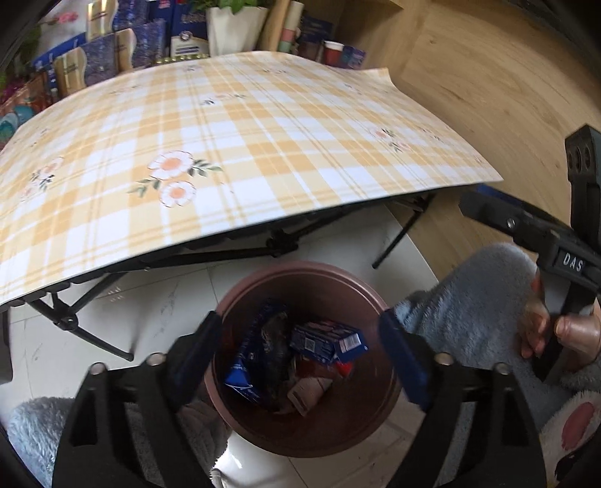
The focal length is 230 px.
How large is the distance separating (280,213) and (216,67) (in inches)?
17.25

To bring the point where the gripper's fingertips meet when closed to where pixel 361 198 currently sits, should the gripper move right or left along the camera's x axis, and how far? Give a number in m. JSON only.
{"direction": "right", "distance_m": 0.052}

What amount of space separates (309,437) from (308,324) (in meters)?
0.183

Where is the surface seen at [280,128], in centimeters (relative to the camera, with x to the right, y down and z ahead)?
(-1.9, -13.0, 22.2)

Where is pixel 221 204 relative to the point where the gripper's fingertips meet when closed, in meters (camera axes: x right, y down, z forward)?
(-0.051, -0.065, 0.016)

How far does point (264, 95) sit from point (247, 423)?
1.409 ft

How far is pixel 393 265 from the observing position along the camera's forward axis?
0.796m

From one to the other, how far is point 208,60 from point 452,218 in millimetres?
899

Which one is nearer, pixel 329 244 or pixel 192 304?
pixel 192 304

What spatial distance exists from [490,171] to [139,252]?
68.0 centimetres

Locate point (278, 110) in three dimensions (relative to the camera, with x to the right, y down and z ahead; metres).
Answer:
(-0.025, -0.172, 0.248)

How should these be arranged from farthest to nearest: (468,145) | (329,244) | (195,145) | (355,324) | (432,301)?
(329,244) > (468,145) > (355,324) > (432,301) > (195,145)

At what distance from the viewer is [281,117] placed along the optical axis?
23.8 centimetres

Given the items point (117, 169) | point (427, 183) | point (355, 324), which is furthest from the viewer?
point (355, 324)

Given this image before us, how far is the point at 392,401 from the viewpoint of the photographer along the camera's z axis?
0.231 metres

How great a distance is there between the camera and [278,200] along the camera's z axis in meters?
0.160

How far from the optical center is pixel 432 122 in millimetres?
458

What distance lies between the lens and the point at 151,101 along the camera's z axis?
0.222m

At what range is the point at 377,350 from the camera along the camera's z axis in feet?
1.034

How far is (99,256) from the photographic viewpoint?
103 millimetres

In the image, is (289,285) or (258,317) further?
(289,285)

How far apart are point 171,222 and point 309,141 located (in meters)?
0.158

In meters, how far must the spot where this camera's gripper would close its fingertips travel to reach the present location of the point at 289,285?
0.207

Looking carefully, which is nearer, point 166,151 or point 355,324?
point 166,151

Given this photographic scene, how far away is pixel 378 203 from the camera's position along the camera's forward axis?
0.655 ft

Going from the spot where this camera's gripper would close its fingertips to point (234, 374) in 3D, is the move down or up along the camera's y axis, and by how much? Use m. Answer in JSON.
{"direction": "down", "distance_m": 0.115}

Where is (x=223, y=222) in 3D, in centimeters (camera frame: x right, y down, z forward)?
(-4.7, -1.7, 13.9)
